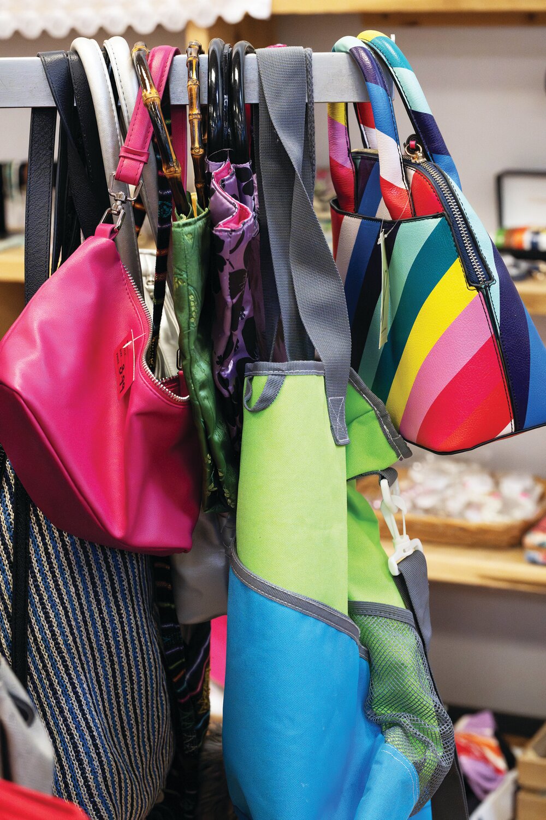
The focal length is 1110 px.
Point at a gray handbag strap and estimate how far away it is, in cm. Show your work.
Position in the image: (298, 227)
Endpoints: (272, 50), (338, 444)
Size in the image = √((338 − 272)² + (444 − 50)²) = 399 px
True size ≈ 34.0 cm
Depth = focal length × true size ÷ size in the image = 1110 × 34.0 ÷ 399 = 94.6 cm
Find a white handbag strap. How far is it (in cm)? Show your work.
Position in the image: (110, 145)
Endpoints: (85, 37), (139, 290)
Size in the image = √((139 − 85)² + (290 − 37)²) = 259 px
True size ≈ 21.5 cm
Depth = focal length × true size ÷ size in the image = 1110 × 21.5 ÷ 259 = 92.1 cm
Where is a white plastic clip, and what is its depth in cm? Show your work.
Position in the image: (390, 521)
Endpoints: (385, 478), (399, 573)
Size in the image = √((399 − 385)² + (573 − 478)²) = 96 px
True size ≈ 9.1 cm
Depth = focal length × true size ÷ size in the image = 1110 × 9.1 ÷ 96 = 105.2 cm
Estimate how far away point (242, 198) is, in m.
0.936
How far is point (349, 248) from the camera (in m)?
1.003
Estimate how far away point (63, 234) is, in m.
0.982
